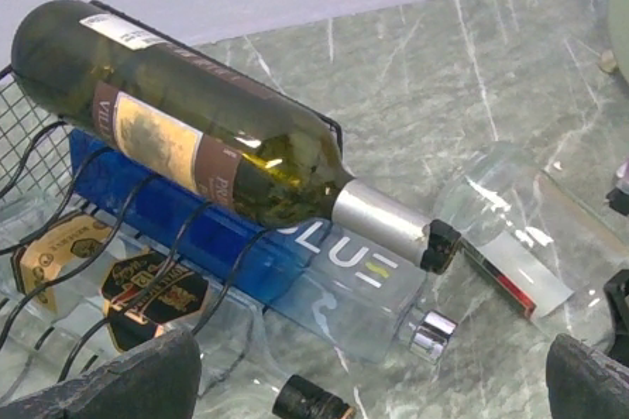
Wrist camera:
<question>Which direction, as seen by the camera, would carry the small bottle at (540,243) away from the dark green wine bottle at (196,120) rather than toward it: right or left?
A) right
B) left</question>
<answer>A</answer>
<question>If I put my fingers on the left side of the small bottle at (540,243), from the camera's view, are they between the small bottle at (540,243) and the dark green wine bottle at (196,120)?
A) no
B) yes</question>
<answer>B</answer>
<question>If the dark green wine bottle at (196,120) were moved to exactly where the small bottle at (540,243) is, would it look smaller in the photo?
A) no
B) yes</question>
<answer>B</answer>
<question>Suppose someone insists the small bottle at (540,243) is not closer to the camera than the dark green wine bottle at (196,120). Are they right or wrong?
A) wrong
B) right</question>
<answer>B</answer>
